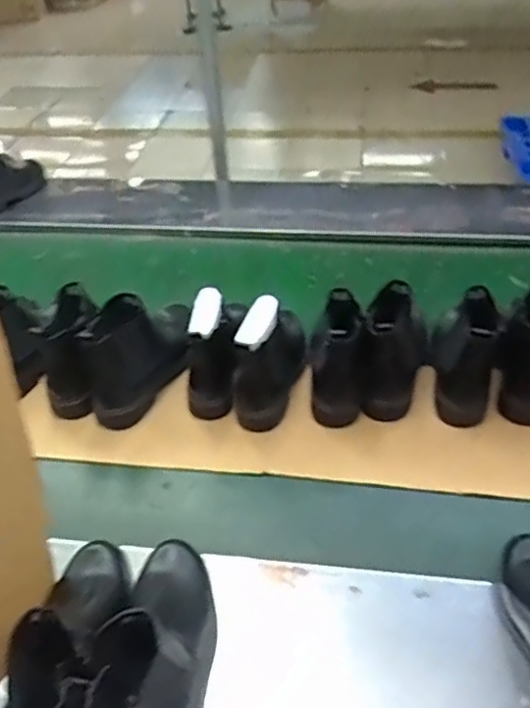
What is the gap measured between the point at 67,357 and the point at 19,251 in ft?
1.80

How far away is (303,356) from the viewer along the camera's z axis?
3.448ft

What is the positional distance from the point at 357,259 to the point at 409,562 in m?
0.65

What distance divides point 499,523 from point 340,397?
0.890 ft

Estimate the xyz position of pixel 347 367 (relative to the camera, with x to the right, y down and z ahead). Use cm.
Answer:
(11.6, 1.9, 88.3)

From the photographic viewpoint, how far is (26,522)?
1.956 ft

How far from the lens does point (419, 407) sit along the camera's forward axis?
3.083 feet

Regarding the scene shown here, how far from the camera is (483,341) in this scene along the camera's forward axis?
2.829 feet

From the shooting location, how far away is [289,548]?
88.7 centimetres

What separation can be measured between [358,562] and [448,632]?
0.595ft

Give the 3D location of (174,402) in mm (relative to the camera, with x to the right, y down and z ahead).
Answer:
(-141, 75, 976)

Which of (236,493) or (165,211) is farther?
(165,211)

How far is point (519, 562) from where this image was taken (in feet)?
2.20

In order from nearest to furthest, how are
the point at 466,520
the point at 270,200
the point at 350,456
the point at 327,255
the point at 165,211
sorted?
the point at 466,520
the point at 350,456
the point at 327,255
the point at 165,211
the point at 270,200

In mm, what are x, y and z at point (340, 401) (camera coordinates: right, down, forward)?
(110, 69, 919)

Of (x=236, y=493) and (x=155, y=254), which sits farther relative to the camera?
(x=155, y=254)

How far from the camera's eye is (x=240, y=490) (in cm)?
88.9

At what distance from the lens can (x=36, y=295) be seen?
1352 millimetres

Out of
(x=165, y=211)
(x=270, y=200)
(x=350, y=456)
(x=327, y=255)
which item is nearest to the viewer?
(x=350, y=456)

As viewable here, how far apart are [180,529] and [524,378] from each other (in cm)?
53.0

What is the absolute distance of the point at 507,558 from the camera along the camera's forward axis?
695 mm

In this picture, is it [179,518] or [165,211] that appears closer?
[179,518]
